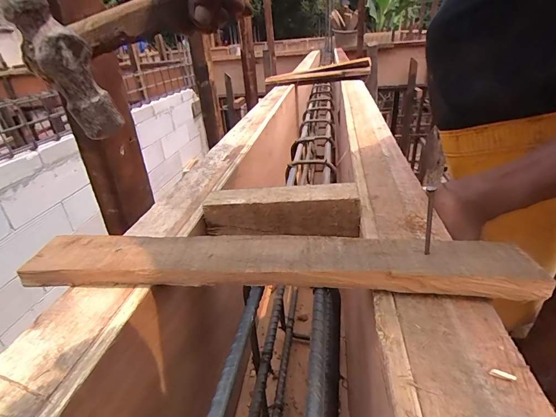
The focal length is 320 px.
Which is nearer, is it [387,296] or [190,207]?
[387,296]

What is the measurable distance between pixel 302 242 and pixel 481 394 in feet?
0.410

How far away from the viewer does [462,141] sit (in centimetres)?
43.2

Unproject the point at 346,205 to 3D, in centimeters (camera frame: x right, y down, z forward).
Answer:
(6.2, -0.3, 29.3)

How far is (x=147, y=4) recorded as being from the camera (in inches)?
9.85

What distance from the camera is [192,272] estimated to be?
21.4 centimetres

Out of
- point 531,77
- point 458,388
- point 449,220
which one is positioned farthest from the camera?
point 531,77

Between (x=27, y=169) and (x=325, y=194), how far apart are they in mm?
1735

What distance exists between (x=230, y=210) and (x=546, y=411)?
24.9 centimetres

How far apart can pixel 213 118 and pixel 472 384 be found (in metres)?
0.973

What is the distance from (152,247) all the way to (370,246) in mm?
159

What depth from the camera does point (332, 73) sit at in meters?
1.074

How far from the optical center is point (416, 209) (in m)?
0.303

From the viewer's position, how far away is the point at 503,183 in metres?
0.284

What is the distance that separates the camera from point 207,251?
0.756ft

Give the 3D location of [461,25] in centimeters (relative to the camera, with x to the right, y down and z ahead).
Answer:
(21.1, -21.1, 37.8)

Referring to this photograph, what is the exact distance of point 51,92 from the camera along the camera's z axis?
1.699 m

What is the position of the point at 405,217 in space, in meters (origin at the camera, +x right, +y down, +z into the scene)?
(0.113, 0.008, 0.292)

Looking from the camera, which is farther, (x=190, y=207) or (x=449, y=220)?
(x=190, y=207)

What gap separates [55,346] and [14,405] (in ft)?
0.113

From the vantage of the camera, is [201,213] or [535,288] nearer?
[535,288]

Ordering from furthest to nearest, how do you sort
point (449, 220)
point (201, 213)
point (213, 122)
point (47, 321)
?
point (213, 122) > point (201, 213) > point (449, 220) > point (47, 321)

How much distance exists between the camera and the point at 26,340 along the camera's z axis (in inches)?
7.48
